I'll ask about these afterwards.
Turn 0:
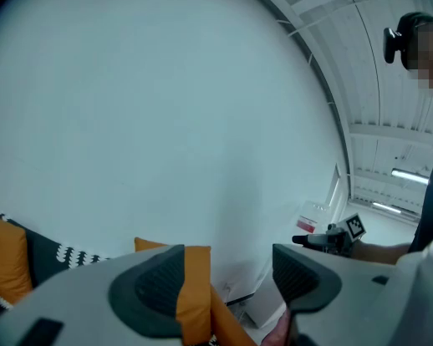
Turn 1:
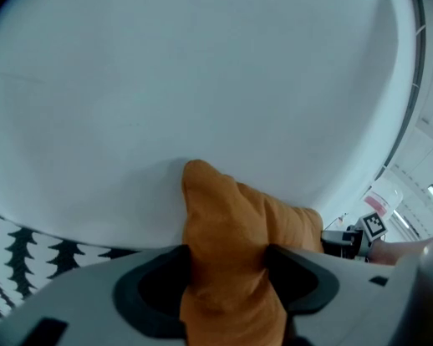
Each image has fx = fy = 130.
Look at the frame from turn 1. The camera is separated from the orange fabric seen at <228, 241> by 71 mm.
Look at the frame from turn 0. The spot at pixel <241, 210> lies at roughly 736 mm from the camera.
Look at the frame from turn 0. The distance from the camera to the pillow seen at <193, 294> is 406 mm.
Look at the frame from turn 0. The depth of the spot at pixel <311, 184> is 1184 mm.
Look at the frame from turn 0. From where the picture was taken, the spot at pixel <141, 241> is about 463 mm away.
